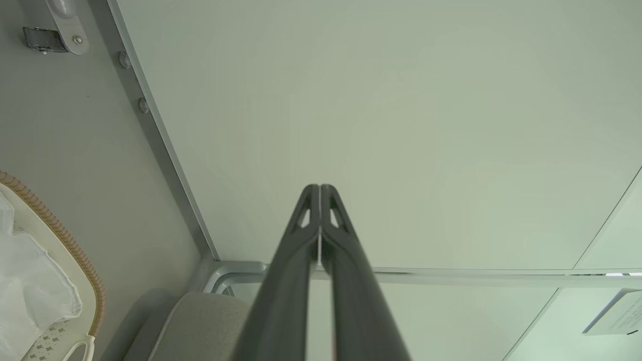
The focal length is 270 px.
Can you tell how far the point at (115, 46) is from the camera? In inches, please. Round it. Reply in plain English.
The point at (115, 46) appears at a camera distance of 23 in.
How much distance separates the camera from the point at (275, 85)? In inches, please. Round it. Reply in plain English.
The camera is separated from the point at (275, 85) by 22 in.
Please give distance of the point at (161, 48) from the point at (494, 172). In inches, please. Round it. Reply in plain English.
Taking depth into account, the point at (161, 48) and the point at (494, 172) are 30 in apart.
Where along the depth axis is the point at (36, 230), counting from the camera? In inches, please. Round it. Reply in plain English.
From where the picture was taken, the point at (36, 230) is about 12 in away.
I want to know how far the point at (36, 230) is from the point at (275, 85). In inches, please. Round it. Reply in plain English.
The actual distance between the point at (36, 230) and the point at (275, 85) is close to 18 in.
When you look at this picture and think about how far things are from the camera, which would you say is nearer, the point at (494, 172) or the point at (501, 348)? Reply in plain English.
Of the point at (494, 172) and the point at (501, 348), the one in front from the camera's view is the point at (494, 172).
How far into the scene is the point at (290, 75), counting from the camera? In inches, please. Round it. Reply in plain English.
The z-distance from the camera to the point at (290, 75) is 21 in.
